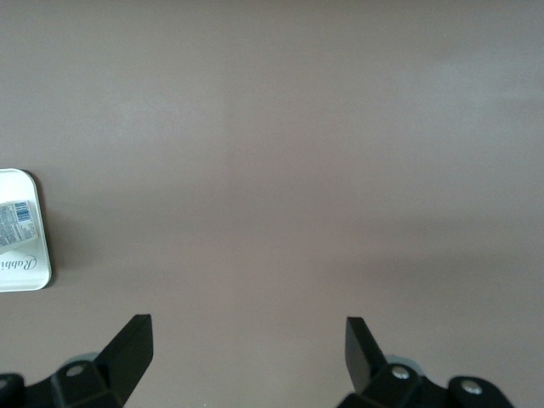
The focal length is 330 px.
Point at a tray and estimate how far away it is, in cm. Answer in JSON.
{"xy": [21, 274], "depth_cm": 58.5}
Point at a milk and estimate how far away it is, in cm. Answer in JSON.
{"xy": [15, 221], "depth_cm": 54.3}
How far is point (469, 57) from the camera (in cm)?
52.1
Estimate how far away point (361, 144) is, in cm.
54.7
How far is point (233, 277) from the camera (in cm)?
58.9
